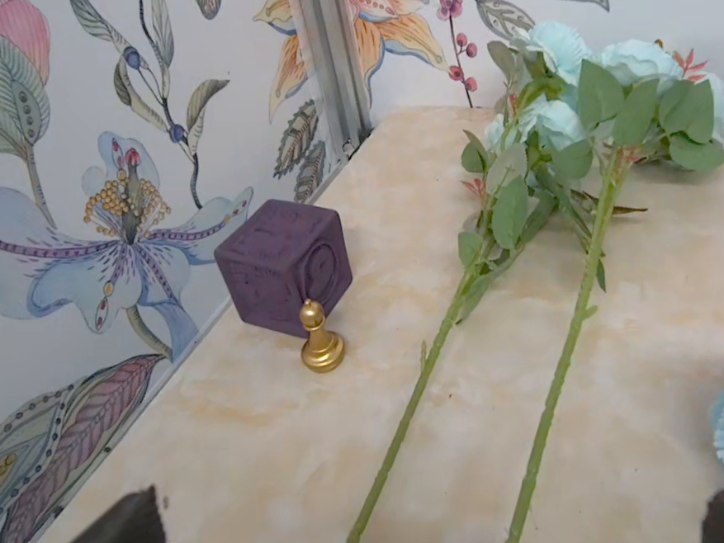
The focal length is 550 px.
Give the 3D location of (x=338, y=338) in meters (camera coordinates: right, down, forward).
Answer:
(-0.011, 0.035, 0.332)

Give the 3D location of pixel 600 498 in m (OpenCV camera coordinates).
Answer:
(0.104, 0.091, 0.238)

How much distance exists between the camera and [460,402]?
29.1cm

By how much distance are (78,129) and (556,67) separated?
310mm

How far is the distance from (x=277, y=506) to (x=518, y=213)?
19.2 cm

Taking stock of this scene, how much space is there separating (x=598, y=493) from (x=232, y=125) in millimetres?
367

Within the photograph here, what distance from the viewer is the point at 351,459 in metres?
0.284

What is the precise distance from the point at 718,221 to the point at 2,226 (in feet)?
1.409

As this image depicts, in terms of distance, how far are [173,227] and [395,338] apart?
193mm

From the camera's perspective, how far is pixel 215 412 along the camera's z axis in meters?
0.329

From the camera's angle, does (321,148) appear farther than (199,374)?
Yes

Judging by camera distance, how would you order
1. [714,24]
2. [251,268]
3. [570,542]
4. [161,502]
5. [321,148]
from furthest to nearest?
[321,148]
[714,24]
[251,268]
[161,502]
[570,542]

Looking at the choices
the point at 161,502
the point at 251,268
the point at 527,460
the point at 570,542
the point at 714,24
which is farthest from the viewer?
the point at 714,24

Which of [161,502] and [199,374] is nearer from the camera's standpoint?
[161,502]

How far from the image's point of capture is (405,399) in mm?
301

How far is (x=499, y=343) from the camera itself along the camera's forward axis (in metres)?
0.312

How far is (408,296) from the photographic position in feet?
1.178

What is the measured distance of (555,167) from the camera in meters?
0.359

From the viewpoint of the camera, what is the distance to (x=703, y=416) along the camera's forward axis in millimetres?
252

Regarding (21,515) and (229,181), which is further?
(229,181)

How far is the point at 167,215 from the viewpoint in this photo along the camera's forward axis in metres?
0.419

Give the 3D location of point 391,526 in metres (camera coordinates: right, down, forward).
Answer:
(0.015, 0.103, 0.255)

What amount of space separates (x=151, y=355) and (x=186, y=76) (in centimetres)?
18.9
